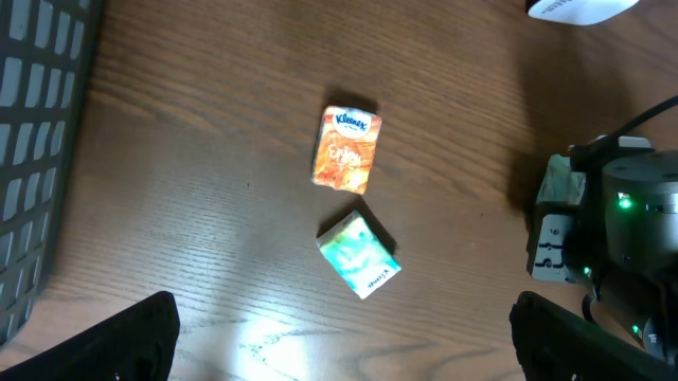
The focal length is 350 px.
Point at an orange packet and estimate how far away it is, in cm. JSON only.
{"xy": [350, 126], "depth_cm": 31.0}
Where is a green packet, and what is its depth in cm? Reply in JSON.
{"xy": [356, 254], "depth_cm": 33.2}
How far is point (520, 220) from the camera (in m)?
0.400
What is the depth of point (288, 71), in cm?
32.1
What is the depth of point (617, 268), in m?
0.240
